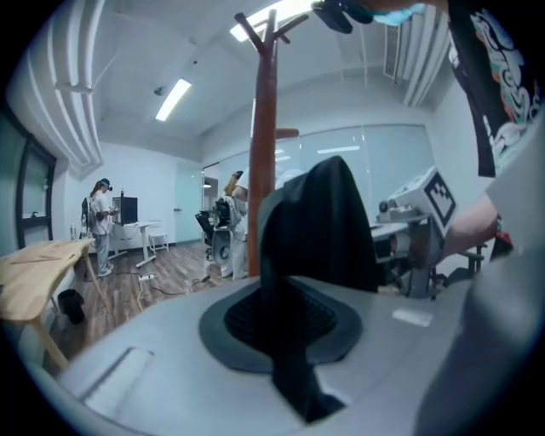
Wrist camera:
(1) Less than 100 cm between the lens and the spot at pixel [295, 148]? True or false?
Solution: false
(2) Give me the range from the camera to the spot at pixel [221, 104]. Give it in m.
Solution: The spot at pixel [221, 104] sits about 2.308 m away.
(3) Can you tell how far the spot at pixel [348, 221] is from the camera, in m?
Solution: Maybe 0.098 m.
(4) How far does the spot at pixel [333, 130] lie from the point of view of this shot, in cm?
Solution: 189.1 cm.
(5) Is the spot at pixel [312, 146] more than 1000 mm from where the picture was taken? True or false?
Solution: true
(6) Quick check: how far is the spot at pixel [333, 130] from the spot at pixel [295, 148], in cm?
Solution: Roughly 75.0 cm in a straight line.
